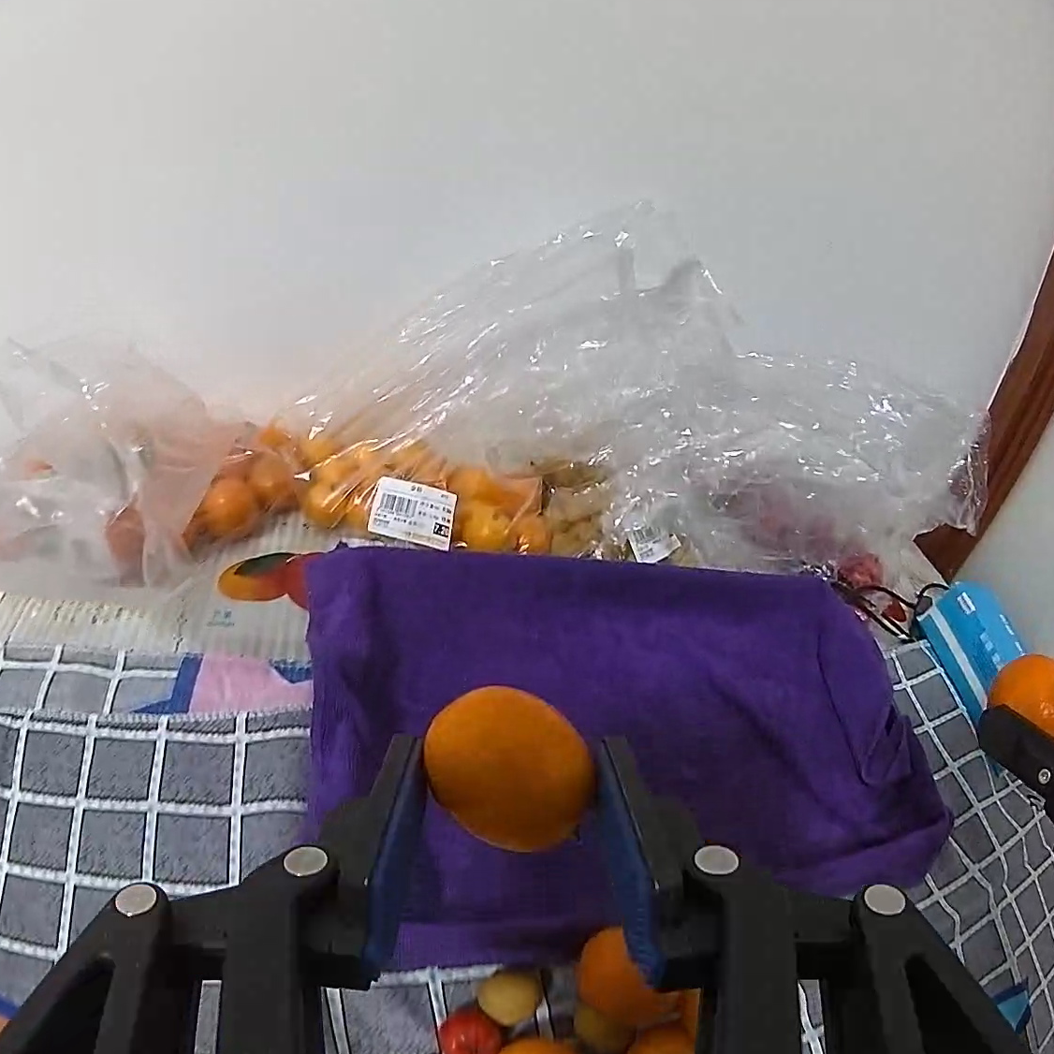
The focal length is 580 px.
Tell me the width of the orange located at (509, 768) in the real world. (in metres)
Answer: Around 0.036 metres, I'd say.
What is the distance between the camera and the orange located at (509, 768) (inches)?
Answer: Estimated at 4.2 inches.
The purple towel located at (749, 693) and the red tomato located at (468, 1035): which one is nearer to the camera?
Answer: the red tomato
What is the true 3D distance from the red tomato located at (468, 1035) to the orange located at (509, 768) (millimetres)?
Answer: Looks like 144 millimetres.
